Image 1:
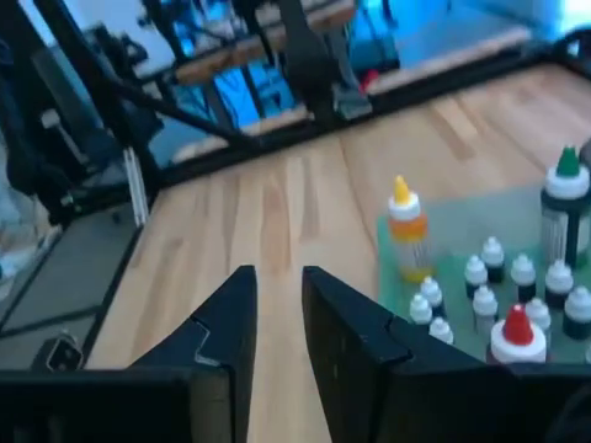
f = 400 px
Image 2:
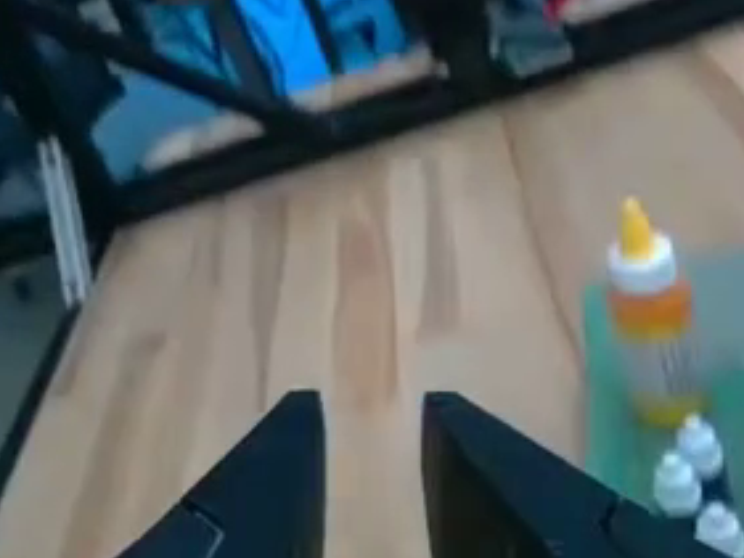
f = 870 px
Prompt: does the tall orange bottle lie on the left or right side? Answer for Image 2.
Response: right

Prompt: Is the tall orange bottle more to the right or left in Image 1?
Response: right

